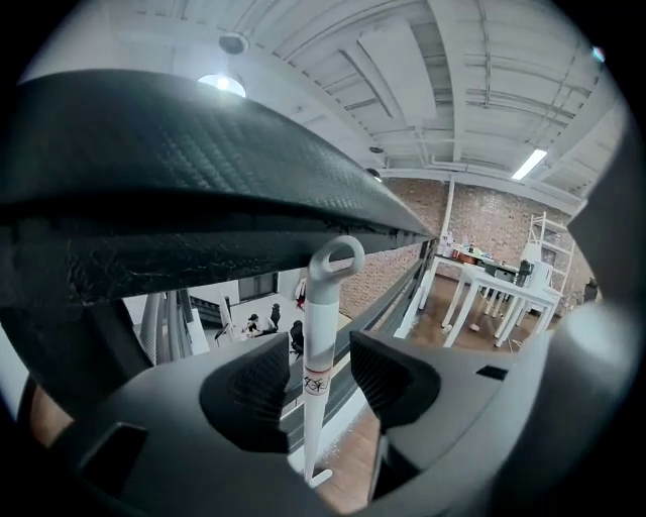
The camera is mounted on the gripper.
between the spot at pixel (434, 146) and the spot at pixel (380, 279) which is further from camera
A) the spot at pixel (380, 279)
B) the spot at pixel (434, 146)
A
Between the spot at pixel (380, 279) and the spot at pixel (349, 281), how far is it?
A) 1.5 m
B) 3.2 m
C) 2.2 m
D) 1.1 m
D
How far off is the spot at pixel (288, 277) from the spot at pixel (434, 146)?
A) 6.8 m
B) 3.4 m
A
